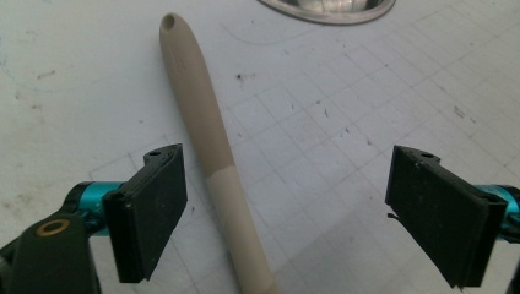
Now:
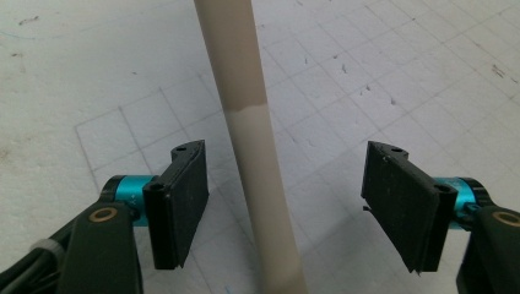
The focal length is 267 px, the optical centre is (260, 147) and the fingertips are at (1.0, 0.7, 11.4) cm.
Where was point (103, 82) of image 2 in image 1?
[113, 131]
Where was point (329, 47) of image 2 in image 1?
[313, 93]
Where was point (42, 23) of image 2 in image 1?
[58, 77]
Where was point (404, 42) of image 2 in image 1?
[378, 86]
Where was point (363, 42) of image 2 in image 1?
[343, 87]
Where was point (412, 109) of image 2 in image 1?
[385, 149]
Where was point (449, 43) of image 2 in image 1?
[417, 87]
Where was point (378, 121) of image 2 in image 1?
[356, 161]
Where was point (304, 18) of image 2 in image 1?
[291, 67]
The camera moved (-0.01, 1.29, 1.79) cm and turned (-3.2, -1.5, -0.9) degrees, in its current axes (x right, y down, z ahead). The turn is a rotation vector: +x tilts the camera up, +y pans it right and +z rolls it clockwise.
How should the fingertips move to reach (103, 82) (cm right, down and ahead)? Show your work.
In image 1: (113, 131)
Lens distortion: small
With the camera's turn undone = (113, 131) rotated by (3.2, 1.5, 0.9) degrees = (122, 114)
Parallax in y = 114 - 82 = 32 px
Pixels from centre = 114 - 147 = -33 px
Depth = (focal length × move down - pixels from centre × move ahead) / parallax = (267 × 1.29 - (-33) × 1.79) / 32 = (344.43 - (-59.07)) / 32 = 403.5 / 32 = 12.6 cm
Right of the camera = (x - centre x) × depth / focal length = (103 - 260) × 12.6 / 267 = -7.4 cm
Down from the camera = (y - centre y) × depth / focal length = (82 - 147) × 12.6 / 267 = -3.1 cm
Offset = (right, down, depth) - fingertips = (-7.4, -3.1, 12.6) - (1.0, 0.7, 11.4) = (-8.4, -3.8, 1.2) cm
If I closed now, would that point be between the fingertips? no
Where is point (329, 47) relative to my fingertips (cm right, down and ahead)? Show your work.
In image 1: (313, 93)
Lens distortion: small
With the camera's turn undone = (313, 93) rotated by (3.2, 1.5, 0.9) degrees = (322, 78)
Parallax in y = 78 - 47 = 31 px
Pixels from centre = 78 - 147 = -69 px
Depth = (focal length × move down - pixels from centre × move ahead) / parallax = (267 × 1.29 - (-69) × 1.79) / 31 = (344.43 - (-123.51)) / 31 = 467.94 / 31 = 15.1 cm
Right of the camera = (x - centre x) × depth / focal length = (329 - 260) × 15.1 / 267 = 3.9 cm
Down from the camera = (y - centre y) × depth / focal length = (47 - 147) × 15.1 / 267 = -5.7 cm
Offset = (right, down, depth) - fingertips = (3.9, -5.7, 15.1) - (1.0, 0.7, 11.4) = (2.9, -6.4, 3.7) cm
If I closed now, would that point be between the fingertips? no
